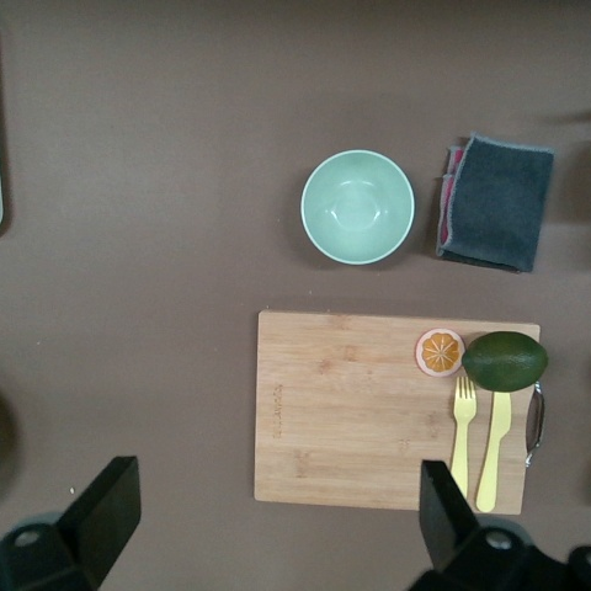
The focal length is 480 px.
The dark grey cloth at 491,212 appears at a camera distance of 535 millimeters.
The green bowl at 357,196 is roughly 124 millimeters across.
